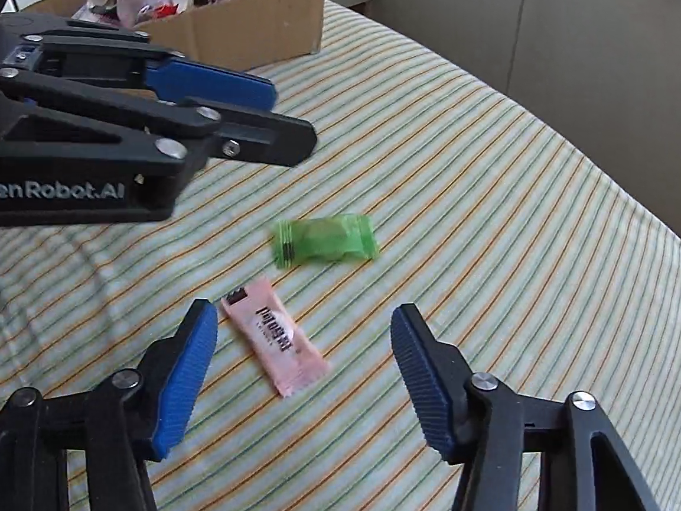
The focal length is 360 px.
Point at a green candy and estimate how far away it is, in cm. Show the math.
Position in the image: (325, 242)
Opposite edges: (270, 246), (374, 235)
Size in pixels = √((374 - 270)² + (246 - 235)²) = 105 px
True size ≈ 4.9 cm
Depth = focal length × true size / size in pixels = 360 × 4.9 / 105 = 16.8 cm
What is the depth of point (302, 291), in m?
0.15
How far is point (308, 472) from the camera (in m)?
0.11
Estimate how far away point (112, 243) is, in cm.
16.2
